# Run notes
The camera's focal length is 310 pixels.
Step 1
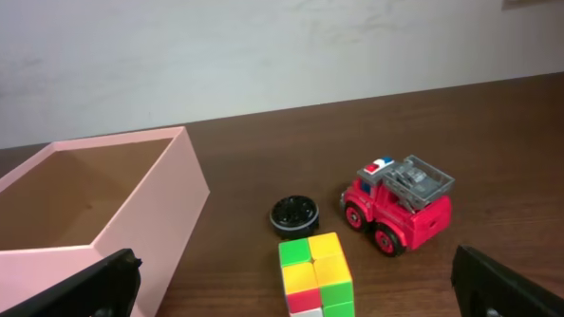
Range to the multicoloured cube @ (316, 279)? 22.8 centimetres
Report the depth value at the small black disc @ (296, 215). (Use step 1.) 33.3 centimetres
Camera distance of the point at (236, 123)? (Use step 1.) 61.5 centimetres
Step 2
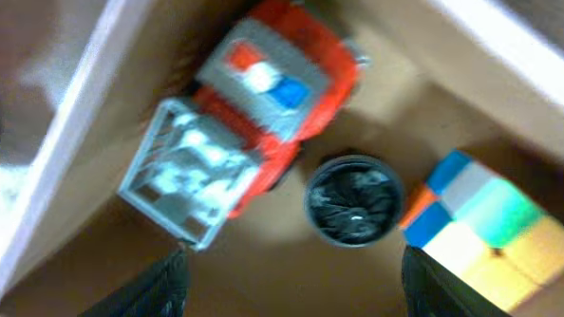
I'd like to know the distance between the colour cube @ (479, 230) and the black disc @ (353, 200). 6.3 centimetres
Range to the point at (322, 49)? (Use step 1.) 57.7 centimetres
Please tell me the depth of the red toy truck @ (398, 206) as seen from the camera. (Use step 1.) 27.4 centimetres
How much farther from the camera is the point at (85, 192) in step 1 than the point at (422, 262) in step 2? 35.6 centimetres
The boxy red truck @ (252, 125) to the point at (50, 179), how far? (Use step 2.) 7.7 centimetres
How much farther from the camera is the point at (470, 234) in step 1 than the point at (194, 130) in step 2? 17.7 centimetres
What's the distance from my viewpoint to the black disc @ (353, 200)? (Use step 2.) 17.5 centimetres
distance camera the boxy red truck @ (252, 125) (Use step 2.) 11.5 centimetres
